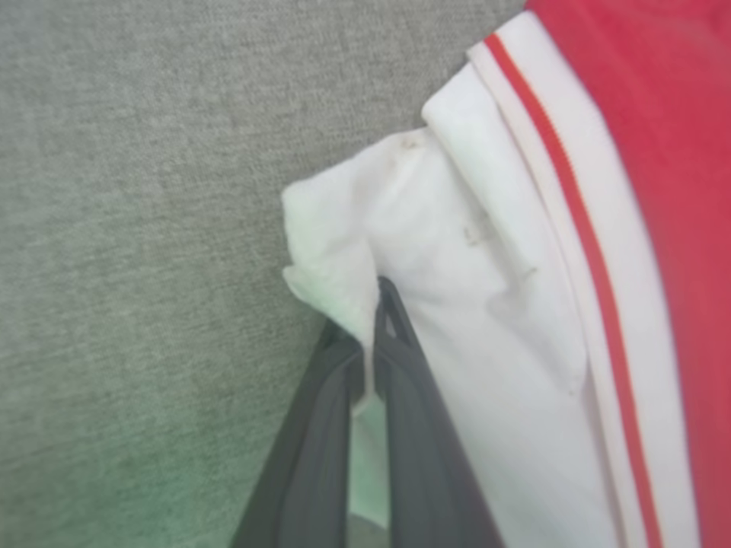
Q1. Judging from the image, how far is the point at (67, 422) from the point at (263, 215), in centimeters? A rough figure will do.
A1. approx 6 centimeters

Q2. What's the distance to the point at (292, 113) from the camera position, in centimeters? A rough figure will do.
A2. About 9 centimeters.

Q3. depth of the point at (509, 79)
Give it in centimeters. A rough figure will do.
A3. 10 centimeters or so.

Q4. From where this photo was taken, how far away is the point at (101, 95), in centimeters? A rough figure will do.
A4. 9 centimeters or so.

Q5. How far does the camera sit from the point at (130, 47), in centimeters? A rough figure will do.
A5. 9 centimeters from the camera.

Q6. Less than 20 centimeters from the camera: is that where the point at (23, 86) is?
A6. yes

